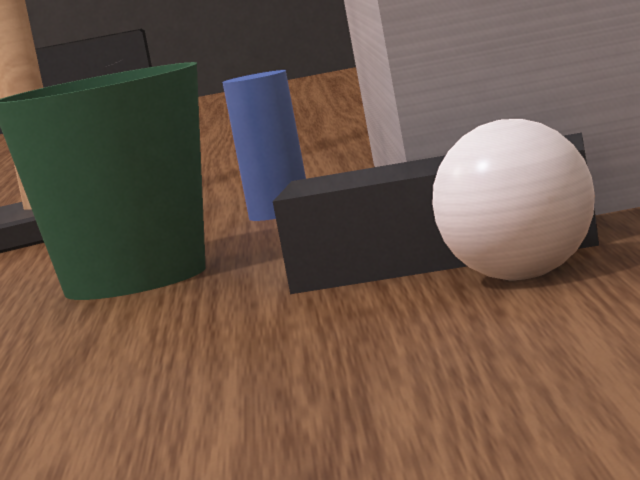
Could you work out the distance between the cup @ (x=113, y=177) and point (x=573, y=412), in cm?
32.9 centimeters
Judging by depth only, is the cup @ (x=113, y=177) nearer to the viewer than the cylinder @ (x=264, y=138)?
yep
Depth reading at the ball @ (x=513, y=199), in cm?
62.5 centimeters
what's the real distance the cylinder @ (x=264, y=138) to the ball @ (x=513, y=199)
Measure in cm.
30.0 centimeters
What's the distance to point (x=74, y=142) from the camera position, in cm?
75.7 centimeters
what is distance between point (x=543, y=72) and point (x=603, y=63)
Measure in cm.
2.5 centimeters
